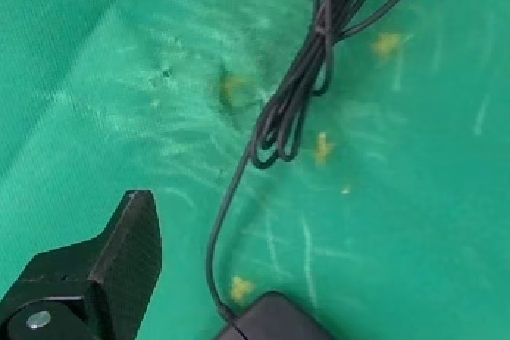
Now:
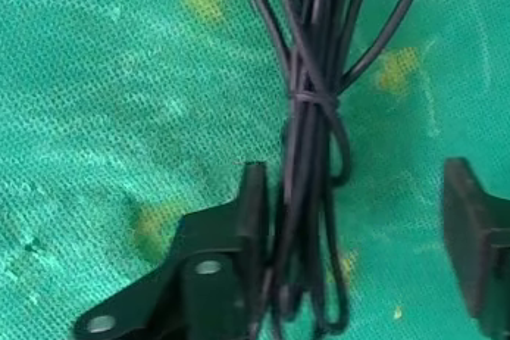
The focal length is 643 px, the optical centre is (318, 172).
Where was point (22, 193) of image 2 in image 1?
[169, 42]
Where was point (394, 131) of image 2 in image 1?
[373, 80]
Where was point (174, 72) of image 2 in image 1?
[269, 3]
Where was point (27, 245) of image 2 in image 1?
[164, 70]
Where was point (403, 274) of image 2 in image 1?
[354, 169]
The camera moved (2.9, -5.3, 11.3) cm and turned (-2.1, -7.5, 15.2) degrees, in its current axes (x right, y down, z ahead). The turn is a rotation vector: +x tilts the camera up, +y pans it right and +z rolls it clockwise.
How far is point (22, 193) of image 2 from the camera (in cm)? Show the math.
Same point in image 1: (169, 42)
Lens distortion: small
With the camera's turn undone = (169, 42) rotated by (2.1, 7.5, -15.2) degrees = (223, 53)
Disparity in x = 223 - 22 = 201 px
Pixels from centre = 223 - 318 = -95 px
Depth = (focal length * move right - pixels from centre * move ahead) / disparity = (643 * 2.9 - (-95) * 11.3) / 201 = (1864.7 - (-1073.5)) / 201 = 2938.2 / 201 = 14.6 cm
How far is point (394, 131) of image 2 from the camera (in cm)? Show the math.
Same point in image 1: (373, 80)
Lens distortion: small
With the camera's turn undone = (373, 80) rotated by (2.1, 7.5, -15.2) degrees = (429, 31)
Disparity in y = 31 - 131 = -100 px
Pixels from centre = 31 - 172 = -141 px
Depth = (focal length * move down - pixels from centre * move ahead) / disparity = (643 * (-5.3) - (-141) * 11.3) / (-100) = (-3407.9 - (-1593.3)) / (-100) = -1814.6 / (-100) = 18.1 cm
